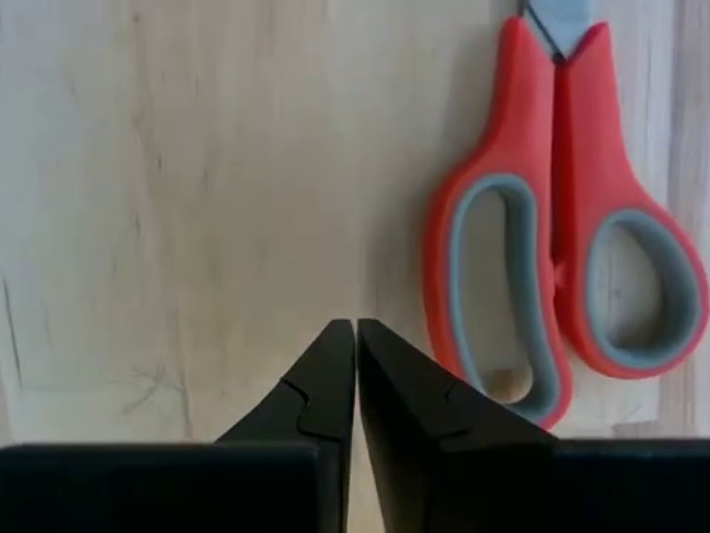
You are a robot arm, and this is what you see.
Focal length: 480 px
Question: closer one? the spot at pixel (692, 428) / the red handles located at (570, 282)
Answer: the red handles located at (570, 282)

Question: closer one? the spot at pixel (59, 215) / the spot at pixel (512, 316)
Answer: the spot at pixel (59, 215)

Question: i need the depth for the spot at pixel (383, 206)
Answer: roughly 12.3 centimeters

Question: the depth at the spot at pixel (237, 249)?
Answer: roughly 12.0 centimeters

